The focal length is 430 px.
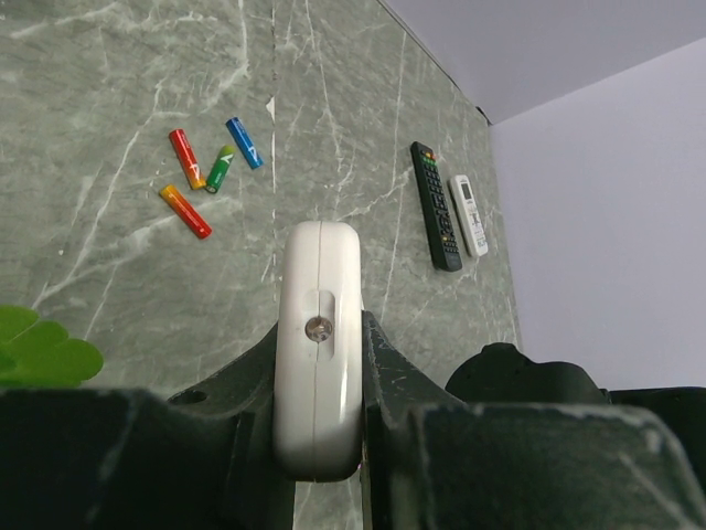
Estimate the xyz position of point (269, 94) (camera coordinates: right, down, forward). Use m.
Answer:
(-0.076, -0.162, 0.402)

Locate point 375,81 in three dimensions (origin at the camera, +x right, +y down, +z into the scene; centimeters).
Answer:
(3.2, -24.7, 57.0)

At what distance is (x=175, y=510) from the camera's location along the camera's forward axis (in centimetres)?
3.7

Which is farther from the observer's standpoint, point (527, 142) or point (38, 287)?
point (527, 142)

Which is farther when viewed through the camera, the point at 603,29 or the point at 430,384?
the point at 603,29

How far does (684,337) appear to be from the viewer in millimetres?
684

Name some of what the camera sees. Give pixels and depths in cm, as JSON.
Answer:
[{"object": "remote control", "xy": [437, 210], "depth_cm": 58.7}, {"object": "marbled table", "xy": [132, 88], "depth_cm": 29.4}]

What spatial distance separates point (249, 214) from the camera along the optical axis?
353 millimetres

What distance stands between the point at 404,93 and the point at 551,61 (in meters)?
0.360

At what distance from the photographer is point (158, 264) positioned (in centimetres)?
28.2

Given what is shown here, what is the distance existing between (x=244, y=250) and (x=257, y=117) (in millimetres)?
127

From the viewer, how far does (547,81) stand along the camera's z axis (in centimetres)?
84.0

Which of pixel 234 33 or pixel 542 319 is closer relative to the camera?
pixel 234 33

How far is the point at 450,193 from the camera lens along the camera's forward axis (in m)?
0.682

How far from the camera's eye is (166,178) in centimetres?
30.0

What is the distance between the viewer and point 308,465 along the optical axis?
79 mm

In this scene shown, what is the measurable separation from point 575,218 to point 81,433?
91.4 centimetres

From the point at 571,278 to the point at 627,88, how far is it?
1.224ft
